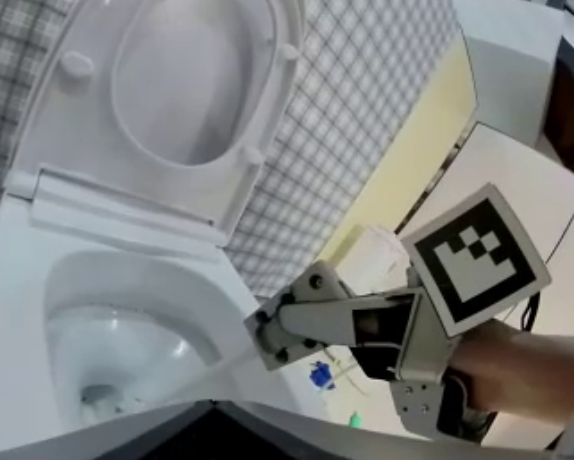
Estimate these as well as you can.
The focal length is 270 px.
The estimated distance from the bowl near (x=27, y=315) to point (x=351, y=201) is 128.2 cm.
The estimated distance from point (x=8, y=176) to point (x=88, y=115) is 12.6 cm.
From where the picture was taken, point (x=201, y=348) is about 39.7 cm away.
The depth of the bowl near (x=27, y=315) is 13.9 cm.
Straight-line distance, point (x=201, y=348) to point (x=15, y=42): 68.4 cm.
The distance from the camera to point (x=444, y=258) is 15.7 cm.
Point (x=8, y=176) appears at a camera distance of 20.6 cm.
